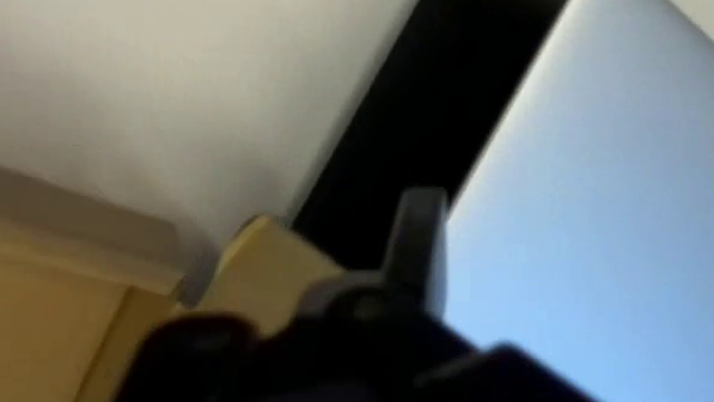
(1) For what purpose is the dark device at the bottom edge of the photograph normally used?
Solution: It appears to be a gripper, which is normally used for grasping and moving objects.
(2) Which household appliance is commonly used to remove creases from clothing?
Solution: An iron
(3) From the camera, how far is the spot at column 598, row 169? In metres, please. Round it.
Solution: 0.25 meters
(4) From the camera's point of view, which is nearer: point column 292, row 8 or point column 461, row 254?
Solution: point column 461, row 254
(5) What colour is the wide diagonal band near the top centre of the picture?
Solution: Black
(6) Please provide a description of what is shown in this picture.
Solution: The picture is a blurry, tilted close-up of a dark gripper in front of a whitish surface, a black diagonal band, a smooth pale blue panel and some yellowish-beige shapes.
(7) Quick one: depth of the spot at column 682, row 203? In metres, please. Round it.
Solution: 0.28 meters
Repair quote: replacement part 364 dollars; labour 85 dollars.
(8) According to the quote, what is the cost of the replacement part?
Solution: 364 dollars
